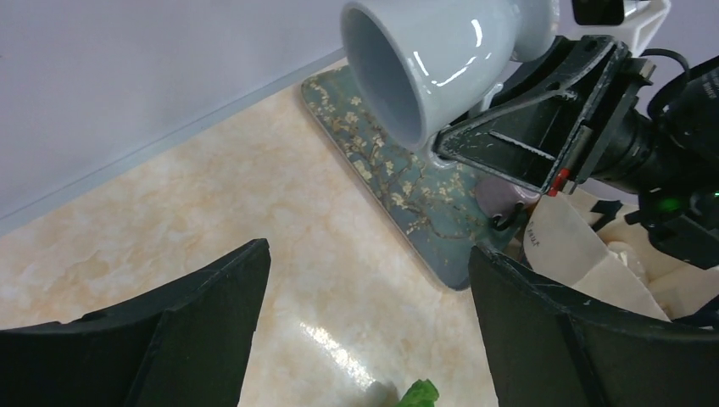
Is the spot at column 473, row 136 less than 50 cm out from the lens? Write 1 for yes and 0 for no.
1
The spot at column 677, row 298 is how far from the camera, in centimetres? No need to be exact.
59
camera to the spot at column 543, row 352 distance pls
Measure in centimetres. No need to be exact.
9
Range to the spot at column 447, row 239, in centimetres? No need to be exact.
63
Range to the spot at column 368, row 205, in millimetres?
599
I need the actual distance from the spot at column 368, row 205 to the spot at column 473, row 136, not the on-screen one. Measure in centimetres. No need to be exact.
38
